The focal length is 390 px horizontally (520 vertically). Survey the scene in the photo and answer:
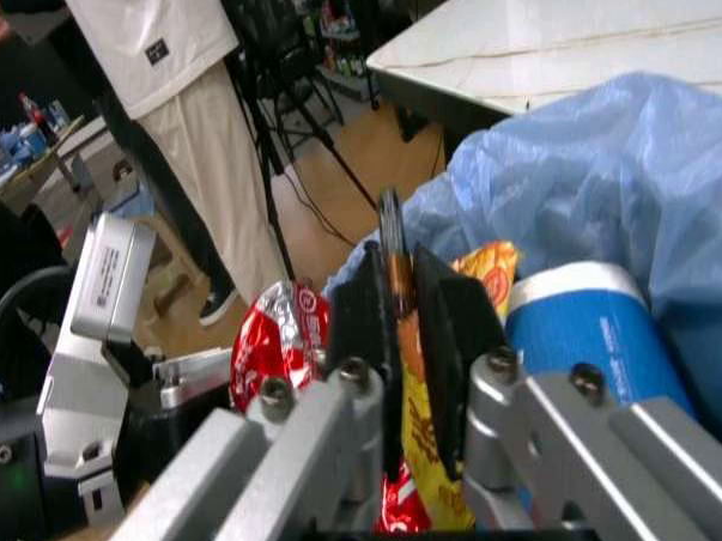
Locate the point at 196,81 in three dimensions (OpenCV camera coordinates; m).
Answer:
(-0.402, -0.347, 0.941)

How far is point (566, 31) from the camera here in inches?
15.27

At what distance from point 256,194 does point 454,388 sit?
1.10 meters

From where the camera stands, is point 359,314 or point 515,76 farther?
point 515,76

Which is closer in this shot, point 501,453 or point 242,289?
point 501,453

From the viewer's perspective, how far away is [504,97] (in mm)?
359

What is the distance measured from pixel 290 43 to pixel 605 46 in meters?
2.84

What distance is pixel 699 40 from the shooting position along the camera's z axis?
0.28m

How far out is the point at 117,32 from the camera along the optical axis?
33.89 inches

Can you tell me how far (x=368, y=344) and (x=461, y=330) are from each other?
0.079 ft

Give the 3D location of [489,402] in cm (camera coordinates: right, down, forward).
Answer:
(2.9, 2.2, 8.7)

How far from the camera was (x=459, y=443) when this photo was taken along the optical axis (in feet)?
0.32

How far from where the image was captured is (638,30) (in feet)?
1.08

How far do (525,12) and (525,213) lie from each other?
0.37 m

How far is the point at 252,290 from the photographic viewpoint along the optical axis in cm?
121.1

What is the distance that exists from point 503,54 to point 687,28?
0.16 m

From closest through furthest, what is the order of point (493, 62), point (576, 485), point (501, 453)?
point (576, 485) → point (501, 453) → point (493, 62)

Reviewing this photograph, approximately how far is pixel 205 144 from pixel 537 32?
33.25 inches

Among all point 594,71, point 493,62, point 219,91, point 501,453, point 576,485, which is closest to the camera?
point 576,485

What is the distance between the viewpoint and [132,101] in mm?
922

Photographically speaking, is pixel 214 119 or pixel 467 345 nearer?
pixel 467 345

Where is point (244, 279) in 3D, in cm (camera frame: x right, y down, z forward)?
(-35.9, 2.0, 119.8)

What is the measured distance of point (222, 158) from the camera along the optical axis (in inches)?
41.02
